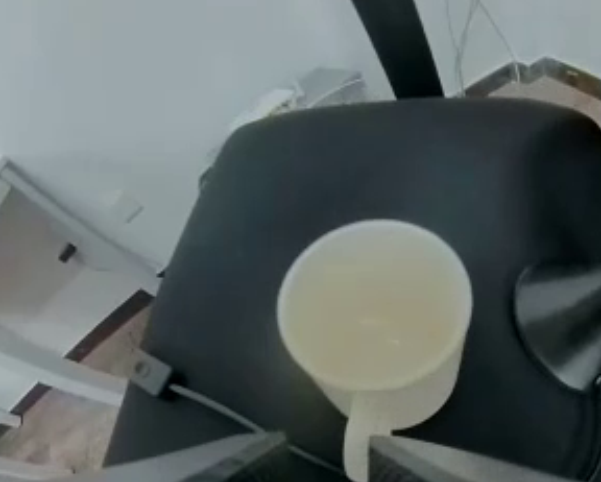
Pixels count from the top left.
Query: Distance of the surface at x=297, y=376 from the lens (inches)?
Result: Maybe 7.9in.
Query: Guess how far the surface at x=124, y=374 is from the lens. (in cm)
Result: 105.4cm, roughly.
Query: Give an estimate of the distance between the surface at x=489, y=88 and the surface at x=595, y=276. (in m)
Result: My estimate is 1.136m.
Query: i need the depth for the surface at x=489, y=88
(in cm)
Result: It's about 98.7cm away.
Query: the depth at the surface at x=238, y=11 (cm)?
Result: I'd say 74.7cm.
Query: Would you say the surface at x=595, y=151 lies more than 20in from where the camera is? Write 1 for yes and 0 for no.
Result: 0
